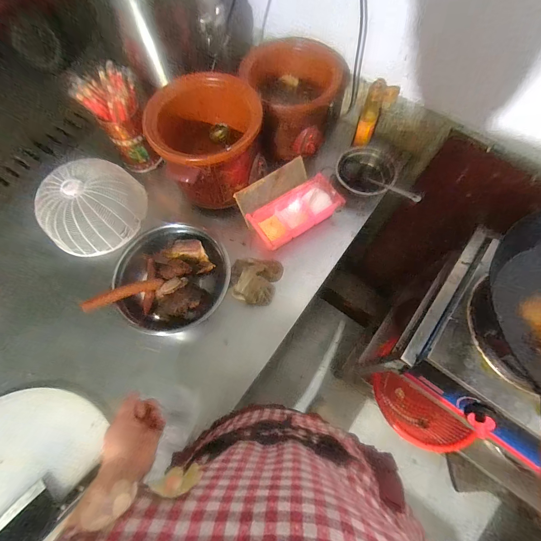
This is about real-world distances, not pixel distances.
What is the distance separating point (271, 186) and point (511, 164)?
1.756ft

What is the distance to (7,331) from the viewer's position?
2.153ft

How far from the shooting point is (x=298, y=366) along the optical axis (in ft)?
4.59

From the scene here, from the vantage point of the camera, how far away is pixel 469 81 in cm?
59.7

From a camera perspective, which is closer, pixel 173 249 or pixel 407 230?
pixel 173 249

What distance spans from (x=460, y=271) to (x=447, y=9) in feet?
1.72

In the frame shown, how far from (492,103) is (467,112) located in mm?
47

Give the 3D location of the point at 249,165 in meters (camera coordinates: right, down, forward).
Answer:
(-0.045, -0.231, 0.642)

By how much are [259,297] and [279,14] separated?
69.2 cm

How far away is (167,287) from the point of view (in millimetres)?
611

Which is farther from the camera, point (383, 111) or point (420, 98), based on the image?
point (383, 111)

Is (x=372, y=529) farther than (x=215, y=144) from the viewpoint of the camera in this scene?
No

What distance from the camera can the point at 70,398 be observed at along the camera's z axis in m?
0.64

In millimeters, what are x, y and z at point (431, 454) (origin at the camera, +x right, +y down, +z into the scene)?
(675, 771, 1224)

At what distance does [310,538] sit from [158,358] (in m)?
0.52

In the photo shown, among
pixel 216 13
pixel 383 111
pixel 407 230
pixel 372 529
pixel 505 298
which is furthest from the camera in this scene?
pixel 407 230

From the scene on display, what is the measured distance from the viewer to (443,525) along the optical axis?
3.776ft

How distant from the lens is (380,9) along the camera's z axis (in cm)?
59.0

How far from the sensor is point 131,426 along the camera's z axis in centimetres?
45.2

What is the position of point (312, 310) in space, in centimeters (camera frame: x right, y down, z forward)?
(20.8, 19.6, 145.2)

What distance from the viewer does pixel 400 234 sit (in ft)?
3.48

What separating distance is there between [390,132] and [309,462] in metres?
0.79

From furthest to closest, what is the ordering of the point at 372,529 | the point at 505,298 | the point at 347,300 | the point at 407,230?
the point at 347,300 → the point at 407,230 → the point at 505,298 → the point at 372,529
